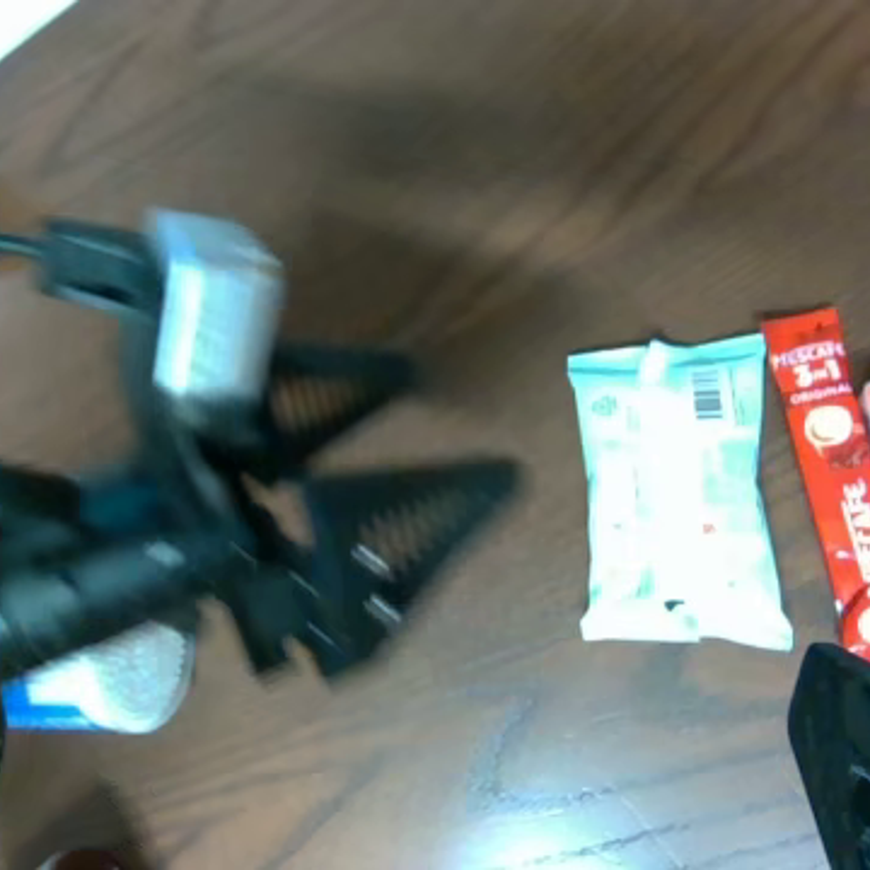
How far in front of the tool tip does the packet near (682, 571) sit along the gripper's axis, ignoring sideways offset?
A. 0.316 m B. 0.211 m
B. 0.211 m
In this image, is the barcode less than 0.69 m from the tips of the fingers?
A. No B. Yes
B. Yes
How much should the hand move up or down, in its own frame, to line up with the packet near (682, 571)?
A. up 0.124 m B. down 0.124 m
B. down 0.124 m
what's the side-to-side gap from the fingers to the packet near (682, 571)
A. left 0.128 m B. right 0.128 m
B. right 0.128 m
